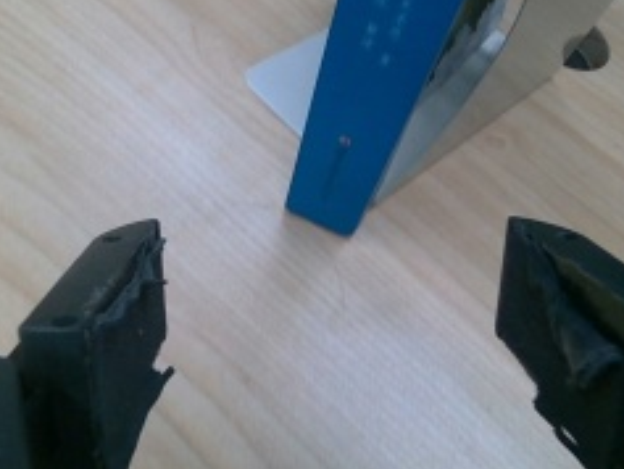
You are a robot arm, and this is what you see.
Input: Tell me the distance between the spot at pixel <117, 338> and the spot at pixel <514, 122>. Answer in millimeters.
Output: roughly 235 millimeters
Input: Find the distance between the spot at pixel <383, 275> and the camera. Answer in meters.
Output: roughly 0.213 meters
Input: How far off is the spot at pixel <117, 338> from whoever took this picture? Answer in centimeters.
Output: roughly 7.7 centimeters
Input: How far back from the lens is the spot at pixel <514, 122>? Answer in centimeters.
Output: roughly 26.8 centimeters
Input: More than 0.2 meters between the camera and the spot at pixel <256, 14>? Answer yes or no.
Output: yes
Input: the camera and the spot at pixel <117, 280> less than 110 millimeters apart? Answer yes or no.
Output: yes
